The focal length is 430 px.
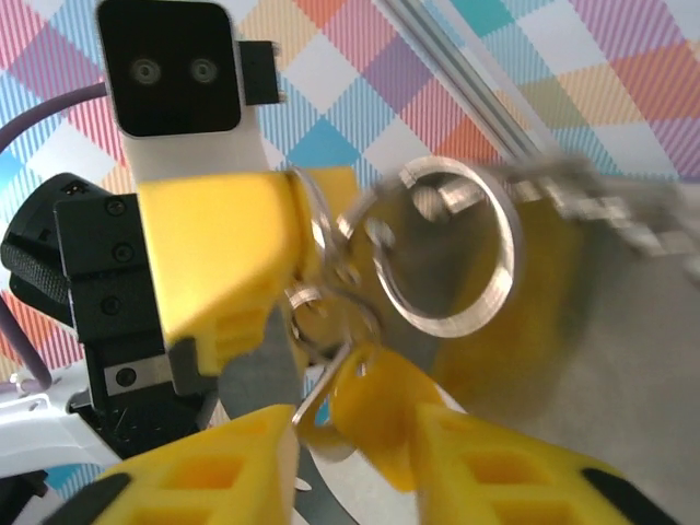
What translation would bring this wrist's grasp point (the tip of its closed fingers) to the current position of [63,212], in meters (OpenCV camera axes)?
(-0.086, -0.050, 0.035)

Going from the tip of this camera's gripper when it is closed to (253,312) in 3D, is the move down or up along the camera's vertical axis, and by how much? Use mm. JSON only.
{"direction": "up", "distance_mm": 26}

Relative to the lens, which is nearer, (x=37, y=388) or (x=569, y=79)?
(x=37, y=388)

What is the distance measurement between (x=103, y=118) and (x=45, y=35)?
121mm

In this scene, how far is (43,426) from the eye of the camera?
25.1cm

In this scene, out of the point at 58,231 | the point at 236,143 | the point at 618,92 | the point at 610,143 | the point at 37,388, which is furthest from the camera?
the point at 610,143

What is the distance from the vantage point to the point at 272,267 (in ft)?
0.24

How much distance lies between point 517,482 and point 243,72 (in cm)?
14.7

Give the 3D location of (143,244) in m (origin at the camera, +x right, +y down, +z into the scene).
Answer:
(-0.063, -0.006, 0.134)

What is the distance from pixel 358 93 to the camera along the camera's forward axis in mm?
678

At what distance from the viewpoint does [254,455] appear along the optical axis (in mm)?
69

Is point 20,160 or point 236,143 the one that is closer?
point 236,143

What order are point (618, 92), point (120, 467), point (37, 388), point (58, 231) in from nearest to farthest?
point (120, 467) → point (58, 231) → point (37, 388) → point (618, 92)

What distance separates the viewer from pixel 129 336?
0.440 feet

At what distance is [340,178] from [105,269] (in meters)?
0.08

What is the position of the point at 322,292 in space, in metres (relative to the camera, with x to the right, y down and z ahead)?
(-0.004, 0.005, 0.081)

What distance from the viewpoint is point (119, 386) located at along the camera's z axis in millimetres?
133

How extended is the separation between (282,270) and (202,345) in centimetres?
2.7

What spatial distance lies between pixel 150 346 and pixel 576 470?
0.400ft

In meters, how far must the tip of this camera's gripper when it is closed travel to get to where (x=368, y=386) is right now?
0.009

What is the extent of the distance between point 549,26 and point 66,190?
52.3 cm

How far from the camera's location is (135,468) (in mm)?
65

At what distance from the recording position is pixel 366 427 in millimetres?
92

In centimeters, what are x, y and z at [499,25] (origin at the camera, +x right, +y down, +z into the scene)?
(20.0, -30.9, 55.2)

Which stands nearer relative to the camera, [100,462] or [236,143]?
[236,143]

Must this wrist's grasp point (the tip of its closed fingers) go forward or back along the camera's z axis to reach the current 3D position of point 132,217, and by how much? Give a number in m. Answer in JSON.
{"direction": "forward", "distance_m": 0.042}

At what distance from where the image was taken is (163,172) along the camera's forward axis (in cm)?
14.3
